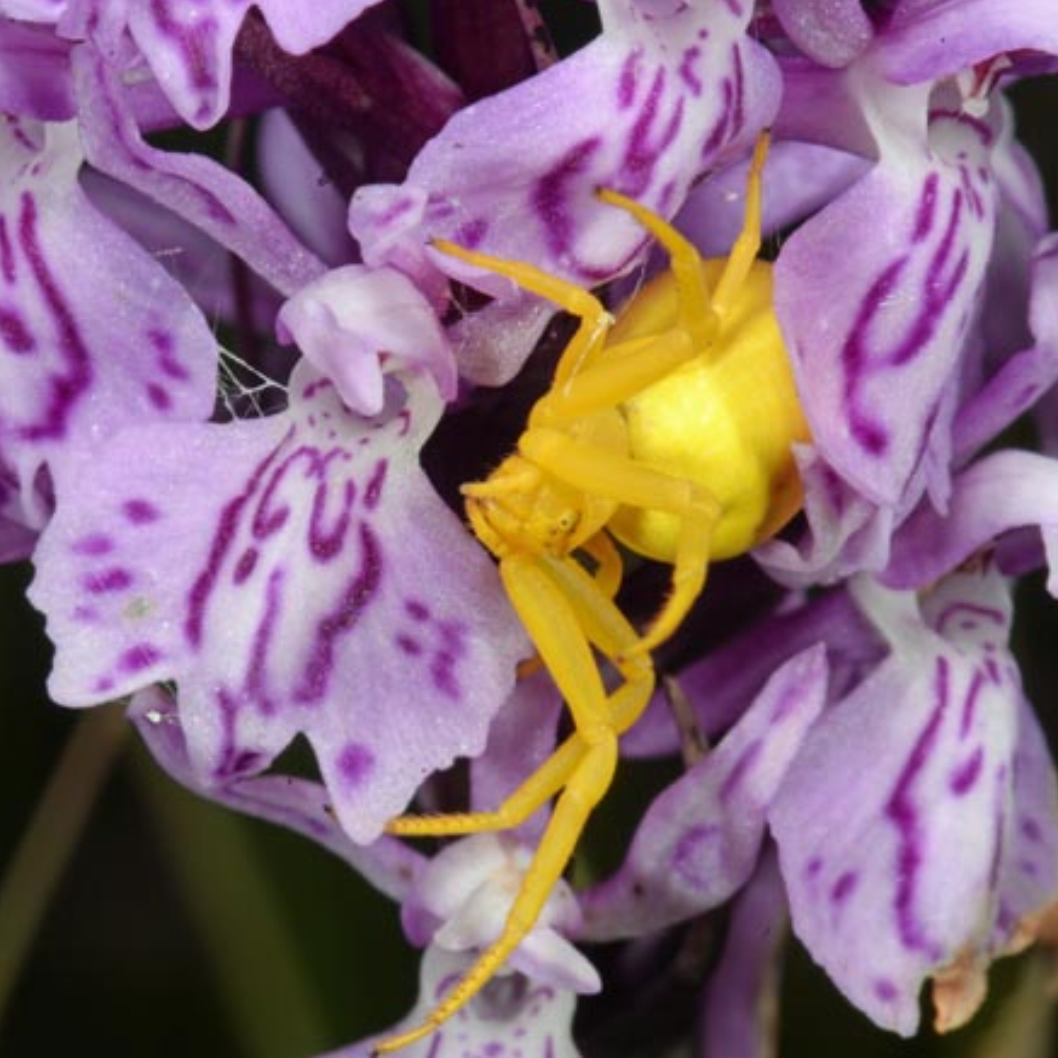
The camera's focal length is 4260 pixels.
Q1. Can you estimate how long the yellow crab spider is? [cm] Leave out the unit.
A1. 2.0

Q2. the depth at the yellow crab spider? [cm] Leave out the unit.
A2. 8.8

